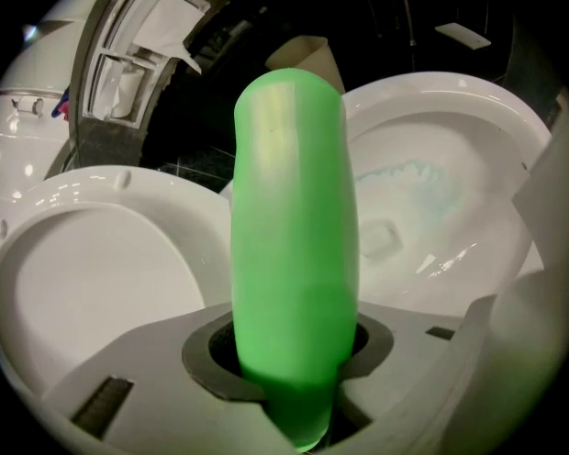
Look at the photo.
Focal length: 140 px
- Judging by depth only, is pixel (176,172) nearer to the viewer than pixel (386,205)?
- No
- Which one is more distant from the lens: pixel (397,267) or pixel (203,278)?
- Pixel (397,267)
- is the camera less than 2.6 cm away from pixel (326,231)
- No
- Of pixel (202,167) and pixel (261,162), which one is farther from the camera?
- Pixel (202,167)
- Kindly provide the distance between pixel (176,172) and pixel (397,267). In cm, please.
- Approx. 77.2 cm
